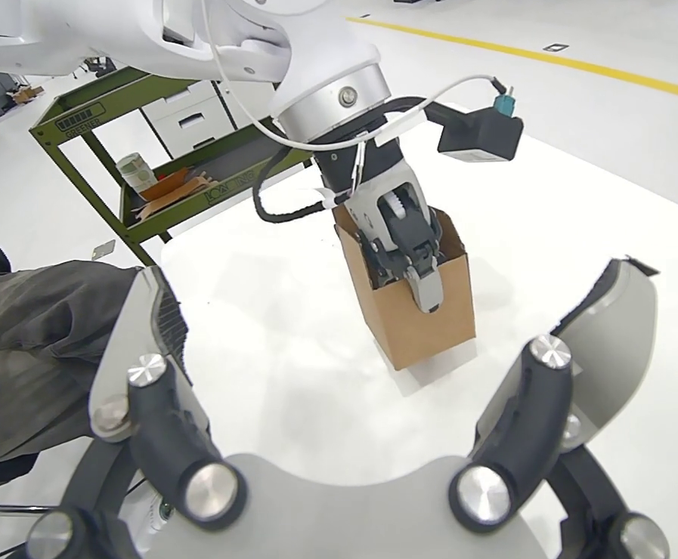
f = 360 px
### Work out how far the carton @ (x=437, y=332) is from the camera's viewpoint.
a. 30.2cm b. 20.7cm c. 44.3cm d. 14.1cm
a.

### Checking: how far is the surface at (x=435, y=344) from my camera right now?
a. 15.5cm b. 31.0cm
b.

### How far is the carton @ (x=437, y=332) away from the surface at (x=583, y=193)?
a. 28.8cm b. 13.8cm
a.

